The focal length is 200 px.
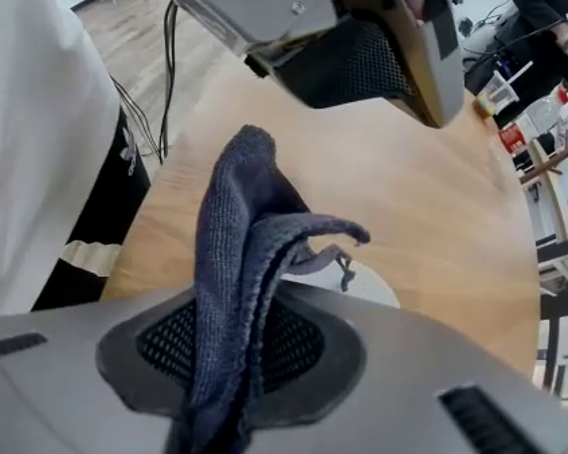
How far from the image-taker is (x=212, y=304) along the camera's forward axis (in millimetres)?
80

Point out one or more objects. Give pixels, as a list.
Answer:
- dark blue cloth (242, 239)

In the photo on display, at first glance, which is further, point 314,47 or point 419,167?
point 419,167

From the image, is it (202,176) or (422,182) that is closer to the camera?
(202,176)

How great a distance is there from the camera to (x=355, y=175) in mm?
198

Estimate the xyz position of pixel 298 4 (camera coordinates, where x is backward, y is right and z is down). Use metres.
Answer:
(-0.049, 0.011, -0.079)

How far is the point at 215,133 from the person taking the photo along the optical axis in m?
0.161

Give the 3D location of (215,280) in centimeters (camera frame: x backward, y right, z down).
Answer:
(-8.0, -2.7, 2.2)

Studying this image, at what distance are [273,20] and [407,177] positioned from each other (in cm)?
22.6

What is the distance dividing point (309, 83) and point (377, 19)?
5.5 cm

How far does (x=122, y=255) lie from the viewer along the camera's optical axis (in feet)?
0.379

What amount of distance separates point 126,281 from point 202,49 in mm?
1680

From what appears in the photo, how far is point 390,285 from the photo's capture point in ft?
0.593

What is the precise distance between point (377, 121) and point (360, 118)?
0.029 m

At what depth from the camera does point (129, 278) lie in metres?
0.115

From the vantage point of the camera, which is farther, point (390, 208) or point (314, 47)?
point (390, 208)

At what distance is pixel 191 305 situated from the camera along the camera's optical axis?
8.0 centimetres

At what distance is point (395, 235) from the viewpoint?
196 millimetres
